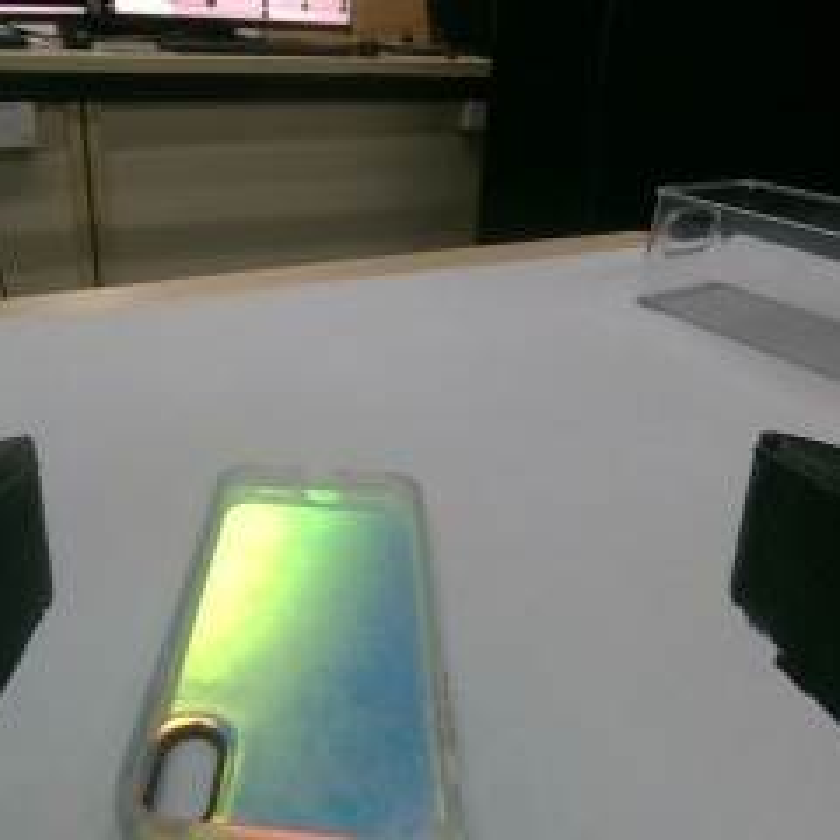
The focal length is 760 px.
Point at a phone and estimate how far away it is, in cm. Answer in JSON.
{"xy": [316, 673], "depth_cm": 21.1}
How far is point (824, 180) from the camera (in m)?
1.01
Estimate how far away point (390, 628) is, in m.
0.23
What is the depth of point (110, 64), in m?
1.32
